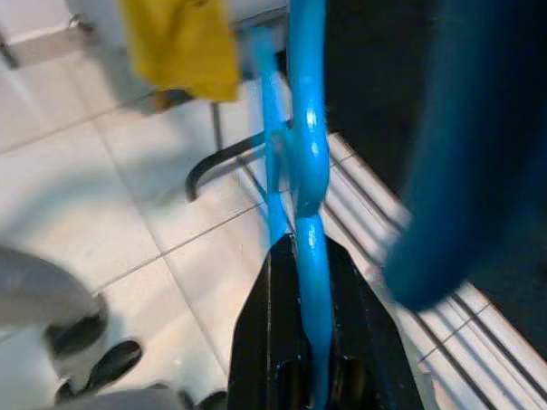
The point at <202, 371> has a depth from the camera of 814 mm.
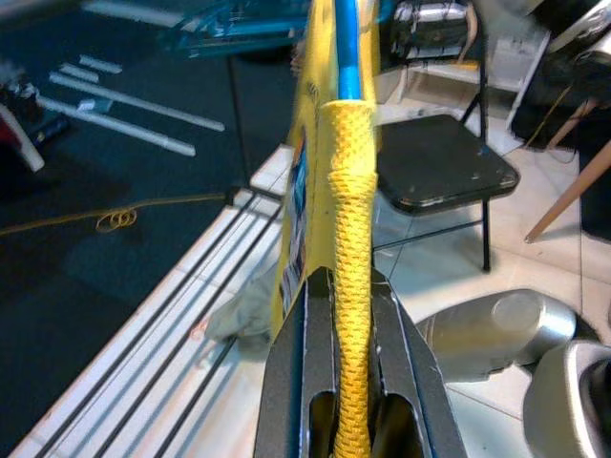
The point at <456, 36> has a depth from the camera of 955 mm.
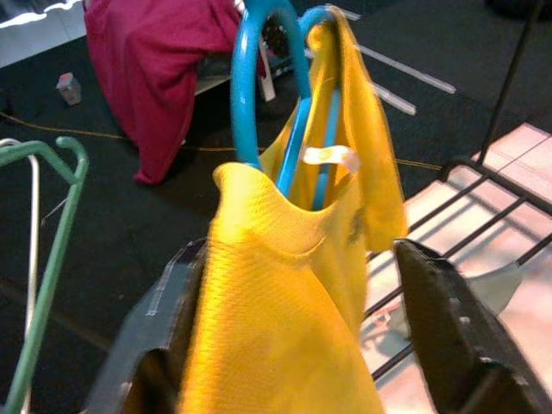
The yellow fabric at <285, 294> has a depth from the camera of 82 mm.
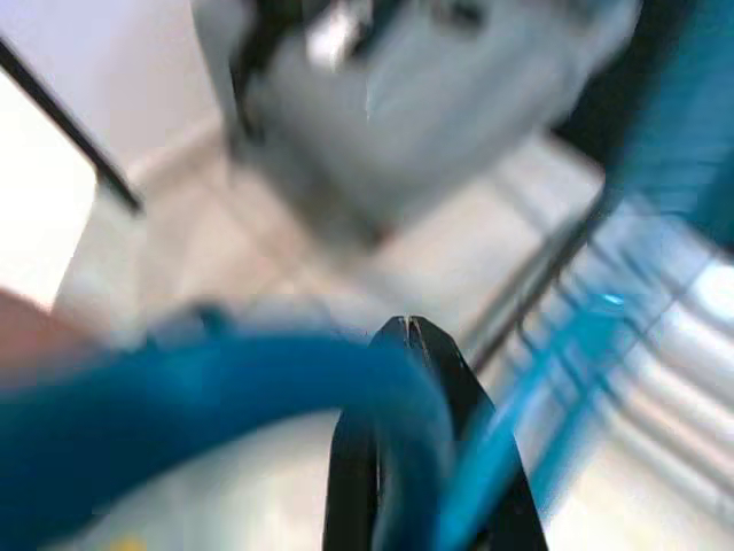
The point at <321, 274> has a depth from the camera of 916 mm.
